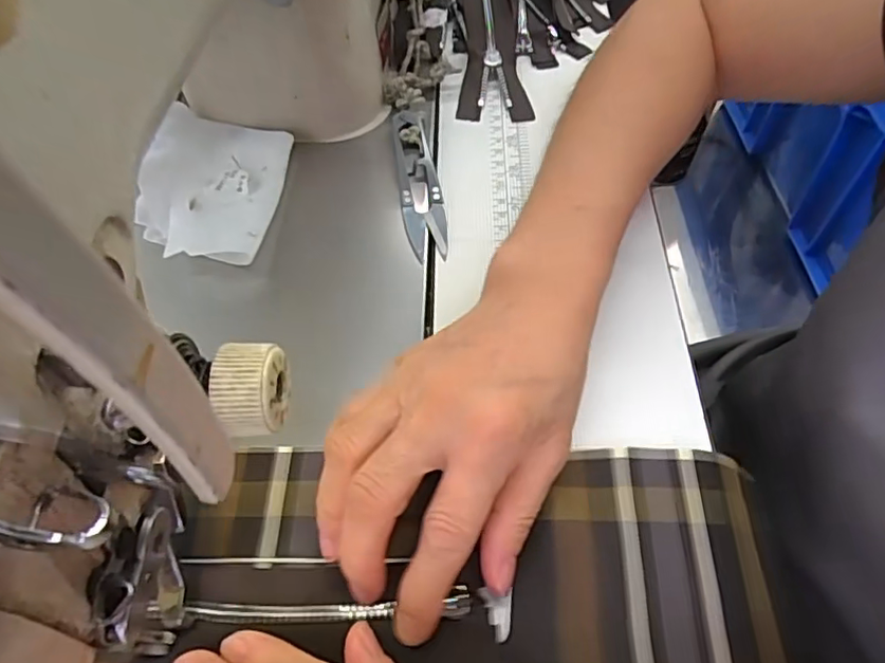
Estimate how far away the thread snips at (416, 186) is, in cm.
33.1
